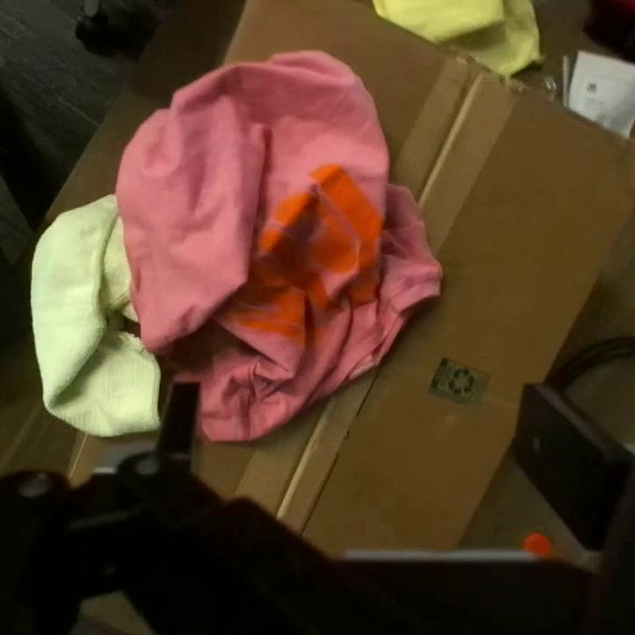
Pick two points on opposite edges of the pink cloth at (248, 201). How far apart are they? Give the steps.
Physical size ≈ 25.7 cm
Endpoints: (197, 80), (330, 391)
Apparent size = √((330 − 197)² + (391 − 80)²) = 338 px
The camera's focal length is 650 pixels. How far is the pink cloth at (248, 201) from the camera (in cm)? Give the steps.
Depth = focal length × physical size ÷ apparent size = 650 × 25.7 ÷ 338 = 49.4 cm
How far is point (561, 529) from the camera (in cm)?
94.1
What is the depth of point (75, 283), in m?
0.48
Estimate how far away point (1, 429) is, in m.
0.78
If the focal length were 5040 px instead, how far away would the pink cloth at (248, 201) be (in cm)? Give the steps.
Depth = focal length × physical size ÷ apparent size = 5040 × 25.7 ÷ 338 = 383.2 cm
